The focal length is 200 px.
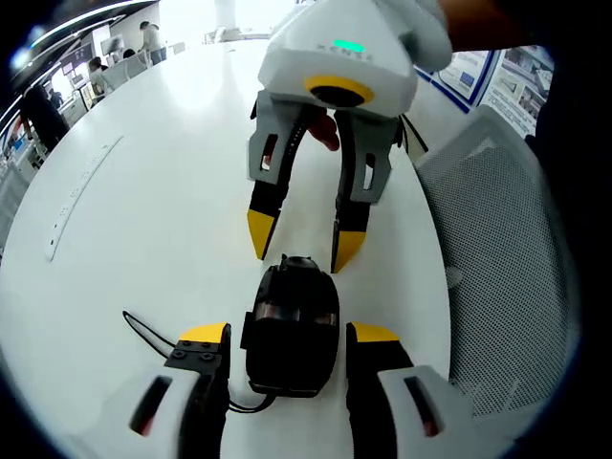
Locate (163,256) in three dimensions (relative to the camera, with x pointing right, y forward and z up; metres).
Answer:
(-0.133, 0.168, -0.024)

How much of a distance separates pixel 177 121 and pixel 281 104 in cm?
31.1

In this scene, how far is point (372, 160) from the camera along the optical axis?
0.398ft

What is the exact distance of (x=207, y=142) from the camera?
25.7 cm

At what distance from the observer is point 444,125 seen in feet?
4.78

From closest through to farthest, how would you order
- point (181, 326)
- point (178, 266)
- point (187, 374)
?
point (187, 374)
point (181, 326)
point (178, 266)

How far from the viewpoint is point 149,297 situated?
0.15 meters

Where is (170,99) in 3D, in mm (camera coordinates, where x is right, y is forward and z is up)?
(-314, 347, 332)

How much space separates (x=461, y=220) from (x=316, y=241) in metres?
0.22

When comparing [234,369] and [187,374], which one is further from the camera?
[234,369]

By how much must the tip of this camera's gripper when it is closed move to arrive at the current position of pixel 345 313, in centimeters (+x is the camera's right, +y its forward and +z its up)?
(4.0, 4.9, -1.2)

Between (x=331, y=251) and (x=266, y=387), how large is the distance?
139 mm

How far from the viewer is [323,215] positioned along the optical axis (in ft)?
0.70

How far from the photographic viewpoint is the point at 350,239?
5.75 inches

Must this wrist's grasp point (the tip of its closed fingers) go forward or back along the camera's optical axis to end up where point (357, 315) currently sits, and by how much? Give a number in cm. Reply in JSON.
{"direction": "forward", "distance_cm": 4.9}

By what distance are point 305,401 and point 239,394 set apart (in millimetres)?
54

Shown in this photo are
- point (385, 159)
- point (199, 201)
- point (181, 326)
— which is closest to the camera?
point (385, 159)

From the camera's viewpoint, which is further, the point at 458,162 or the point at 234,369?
the point at 458,162

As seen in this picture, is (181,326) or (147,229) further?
(147,229)

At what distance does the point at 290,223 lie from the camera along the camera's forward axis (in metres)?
0.20

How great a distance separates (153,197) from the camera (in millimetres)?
201

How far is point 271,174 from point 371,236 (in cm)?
13.1

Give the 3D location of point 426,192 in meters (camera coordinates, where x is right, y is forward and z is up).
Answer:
(0.215, 0.278, 0.066)

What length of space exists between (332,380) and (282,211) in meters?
0.17

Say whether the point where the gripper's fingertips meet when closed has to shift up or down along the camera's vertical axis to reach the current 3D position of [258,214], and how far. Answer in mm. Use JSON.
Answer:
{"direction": "up", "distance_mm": 72}

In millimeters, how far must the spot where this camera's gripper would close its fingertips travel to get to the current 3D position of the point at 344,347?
65

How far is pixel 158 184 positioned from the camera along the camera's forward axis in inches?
8.33
